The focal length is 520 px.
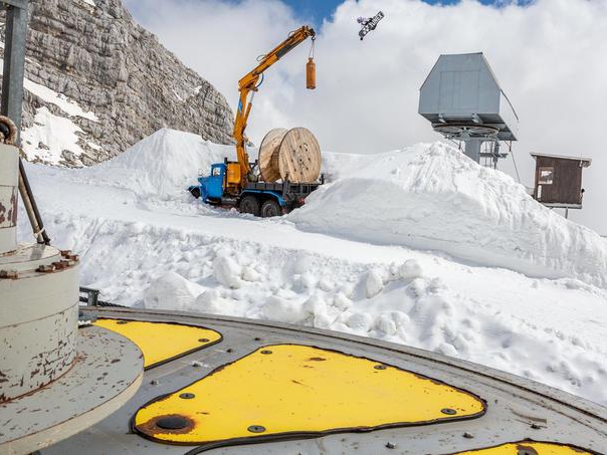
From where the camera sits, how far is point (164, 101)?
71.2 meters

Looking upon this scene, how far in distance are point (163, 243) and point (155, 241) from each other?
30 centimetres

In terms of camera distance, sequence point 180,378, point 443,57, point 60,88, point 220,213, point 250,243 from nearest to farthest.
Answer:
point 180,378 → point 250,243 → point 220,213 → point 443,57 → point 60,88

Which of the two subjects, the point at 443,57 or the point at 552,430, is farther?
the point at 443,57

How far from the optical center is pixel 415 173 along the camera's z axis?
39.3 feet

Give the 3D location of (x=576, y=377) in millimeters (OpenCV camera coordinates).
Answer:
(2721, 1493, 5136)

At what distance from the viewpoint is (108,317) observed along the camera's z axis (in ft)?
10.9

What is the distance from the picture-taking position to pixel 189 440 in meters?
1.77

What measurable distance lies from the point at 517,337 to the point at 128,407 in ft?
16.1

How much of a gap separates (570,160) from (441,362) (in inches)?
637

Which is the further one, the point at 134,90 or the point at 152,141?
the point at 134,90

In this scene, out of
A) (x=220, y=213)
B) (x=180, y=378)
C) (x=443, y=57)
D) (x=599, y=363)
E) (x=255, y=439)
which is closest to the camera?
(x=255, y=439)

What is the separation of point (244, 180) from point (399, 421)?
14.7 m

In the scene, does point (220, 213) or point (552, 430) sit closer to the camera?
point (552, 430)

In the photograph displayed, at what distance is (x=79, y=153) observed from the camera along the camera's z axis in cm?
5329

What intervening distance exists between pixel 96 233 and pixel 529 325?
8.80 metres

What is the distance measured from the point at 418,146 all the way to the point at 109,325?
11.5 m

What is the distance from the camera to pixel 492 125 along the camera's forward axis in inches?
823

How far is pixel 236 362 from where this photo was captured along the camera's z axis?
8.56 feet

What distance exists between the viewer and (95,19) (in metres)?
66.4

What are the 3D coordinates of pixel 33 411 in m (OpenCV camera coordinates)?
(-0.71, 0.49, 1.37)

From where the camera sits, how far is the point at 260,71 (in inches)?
646

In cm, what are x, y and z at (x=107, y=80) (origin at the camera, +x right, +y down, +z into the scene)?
(-2432, -1816, 6411)
